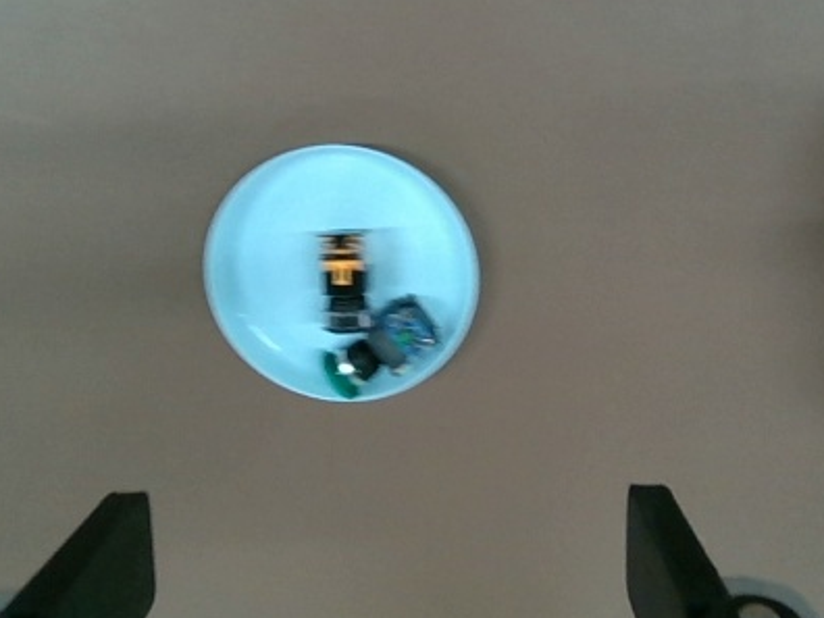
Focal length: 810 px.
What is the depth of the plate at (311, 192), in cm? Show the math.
Real span ≈ 18.6 cm
Edge pixels: (204, 273), (477, 273)
Apparent span = 477 − 204 = 273 px
Depth = focal length × real span ÷ apparent span = 810 × 18.6 ÷ 273 = 55.2 cm
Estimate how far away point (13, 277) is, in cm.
58.1
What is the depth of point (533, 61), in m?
0.527
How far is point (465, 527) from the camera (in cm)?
61.1
